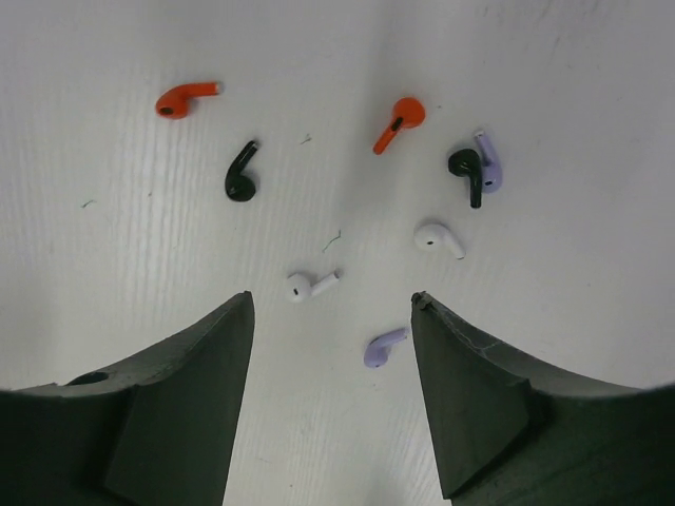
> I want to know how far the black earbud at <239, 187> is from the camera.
21.8 centimeters
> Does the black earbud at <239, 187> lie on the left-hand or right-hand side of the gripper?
Left
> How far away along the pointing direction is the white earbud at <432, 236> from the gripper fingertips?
7.6 centimeters
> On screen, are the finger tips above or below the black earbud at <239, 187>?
Below
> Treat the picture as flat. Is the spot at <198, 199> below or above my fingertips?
Above
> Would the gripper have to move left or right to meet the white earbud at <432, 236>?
Right
